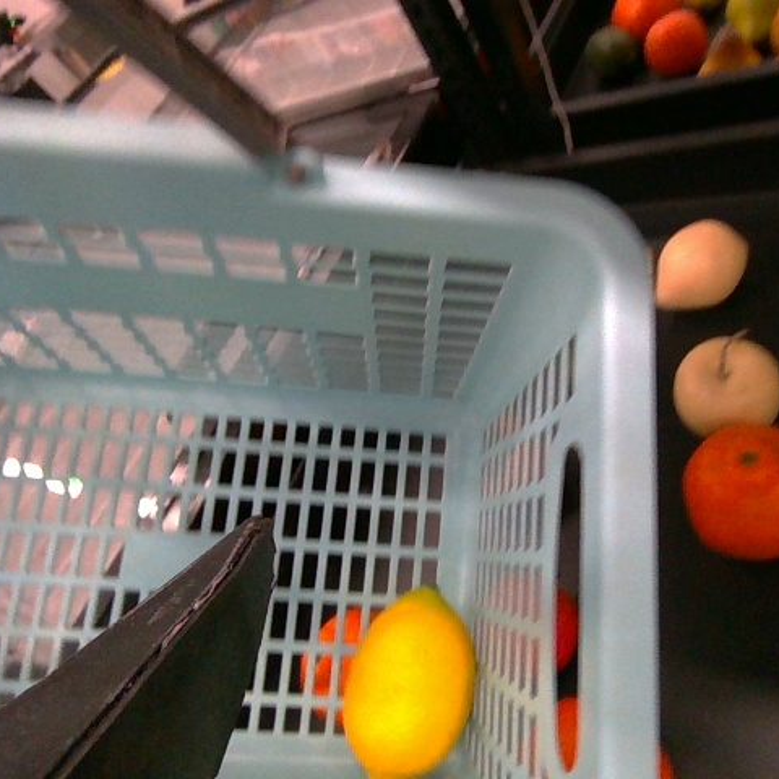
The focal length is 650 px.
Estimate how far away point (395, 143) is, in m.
0.777
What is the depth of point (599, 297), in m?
0.224
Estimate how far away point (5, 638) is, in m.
0.350
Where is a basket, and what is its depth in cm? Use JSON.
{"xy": [356, 356], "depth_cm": 33.7}
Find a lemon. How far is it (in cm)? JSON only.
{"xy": [414, 666], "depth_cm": 32.3}
